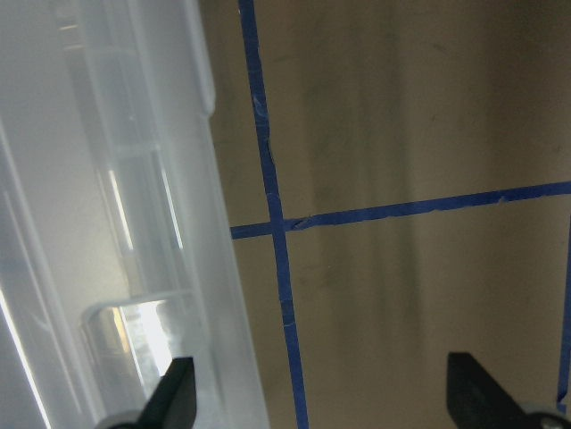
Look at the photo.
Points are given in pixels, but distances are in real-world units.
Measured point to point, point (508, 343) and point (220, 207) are 27.2 cm apart.
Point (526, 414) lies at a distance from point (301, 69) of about 24.3 cm.
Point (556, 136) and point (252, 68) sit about 23.3 cm from each other.
